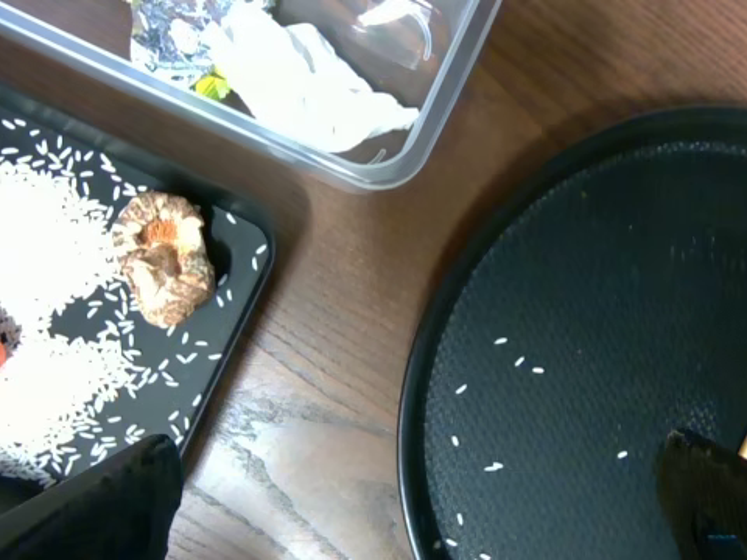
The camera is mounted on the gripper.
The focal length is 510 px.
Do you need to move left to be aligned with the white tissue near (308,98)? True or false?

True.

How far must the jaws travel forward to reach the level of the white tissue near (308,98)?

0.188 meters along the approach axis.

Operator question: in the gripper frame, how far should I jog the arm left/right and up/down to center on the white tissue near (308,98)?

Move the gripper 0.054 meters to the left and 0.044 meters up.

